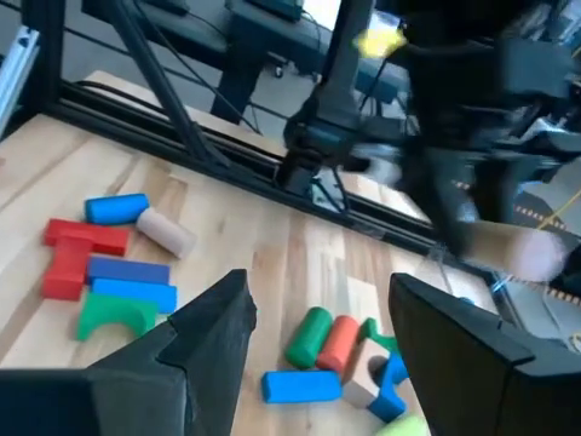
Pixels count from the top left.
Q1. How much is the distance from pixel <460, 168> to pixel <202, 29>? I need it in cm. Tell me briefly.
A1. About 72.4cm.

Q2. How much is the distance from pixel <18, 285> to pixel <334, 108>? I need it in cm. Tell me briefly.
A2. About 39.7cm.

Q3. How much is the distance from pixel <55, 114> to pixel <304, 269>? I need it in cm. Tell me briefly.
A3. About 39.3cm.

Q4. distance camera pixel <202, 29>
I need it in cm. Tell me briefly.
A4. It's about 82.0cm away.

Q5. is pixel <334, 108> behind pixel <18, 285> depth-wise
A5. Yes.

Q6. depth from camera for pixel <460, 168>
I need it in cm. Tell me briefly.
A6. 27.1cm from the camera.

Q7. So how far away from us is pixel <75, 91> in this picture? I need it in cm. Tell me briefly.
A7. I'd estimate 54.5cm.

